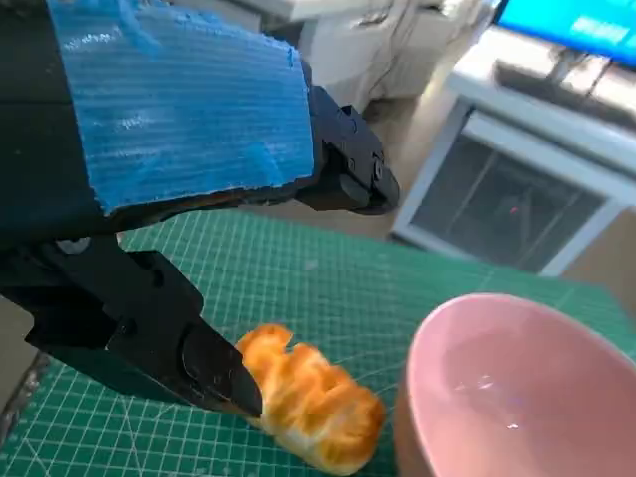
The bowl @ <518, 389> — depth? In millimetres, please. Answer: 305 millimetres, roughly.
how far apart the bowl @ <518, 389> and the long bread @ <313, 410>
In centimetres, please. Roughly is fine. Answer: I'd say 17 centimetres.
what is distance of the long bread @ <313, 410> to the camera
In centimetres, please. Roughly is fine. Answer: It's about 24 centimetres away.
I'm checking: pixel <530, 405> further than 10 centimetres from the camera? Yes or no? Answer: Yes
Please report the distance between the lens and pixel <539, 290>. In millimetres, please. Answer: I'd say 475 millimetres.
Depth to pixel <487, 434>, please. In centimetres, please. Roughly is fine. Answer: Looks like 29 centimetres.
